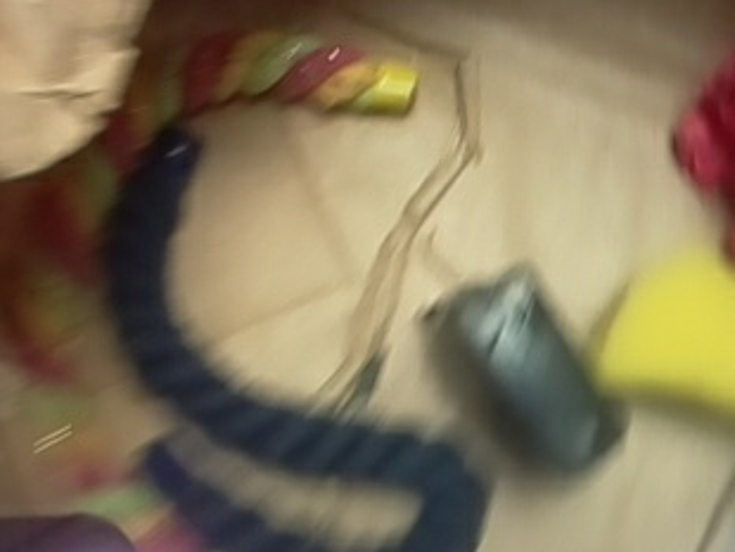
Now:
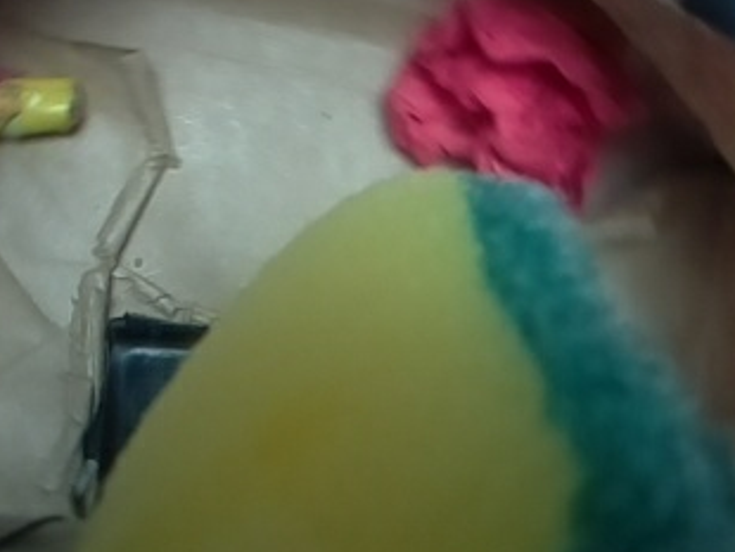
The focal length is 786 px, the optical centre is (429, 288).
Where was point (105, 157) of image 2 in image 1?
[425, 141]
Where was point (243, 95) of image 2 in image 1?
[541, 112]
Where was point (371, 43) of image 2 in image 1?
[653, 85]
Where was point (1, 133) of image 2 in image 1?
[351, 103]
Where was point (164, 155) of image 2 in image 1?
[473, 146]
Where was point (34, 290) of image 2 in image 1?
[342, 237]
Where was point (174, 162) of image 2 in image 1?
[479, 154]
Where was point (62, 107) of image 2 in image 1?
[405, 90]
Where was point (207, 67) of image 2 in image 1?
[516, 85]
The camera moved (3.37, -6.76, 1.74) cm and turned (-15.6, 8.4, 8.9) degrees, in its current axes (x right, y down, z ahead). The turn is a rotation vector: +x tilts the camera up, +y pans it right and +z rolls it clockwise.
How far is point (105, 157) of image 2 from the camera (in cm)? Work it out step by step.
Match in image 1: (425, 141)
Lens distortion: small
With the camera's turn undone = (425, 141) rotated by (15.6, -8.4, -8.9) degrees = (259, -90)
Shift in y = -90 - 157 = -247 px
Pixels from centre = -90 - 288 = -378 px
Depth = (focal length * move down - pixels from centre * move ahead) / shift = (786 * (-6.76) - (-378) * 1.74) / (-247) = (-5313.36 - (-657.72)) / (-247) = -4655.64 / (-247) = 18.8 cm
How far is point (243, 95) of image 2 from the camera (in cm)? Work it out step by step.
Match in image 1: (541, 112)
Lens distortion: small
With the camera's turn undone = (541, 112) rotated by (15.6, -8.4, -8.9) degrees = (381, -139)
Shift in y = -139 - 95 = -234 px
Pixels from centre = -139 - 288 = -427 px
Depth = (focal length * move down - pixels from centre * move ahead) / shift = (786 * (-6.76) - (-427) * 1.74) / (-234) = (-5313.36 - (-742.98)) / (-234) = -4570.38 / (-234) = 19.5 cm
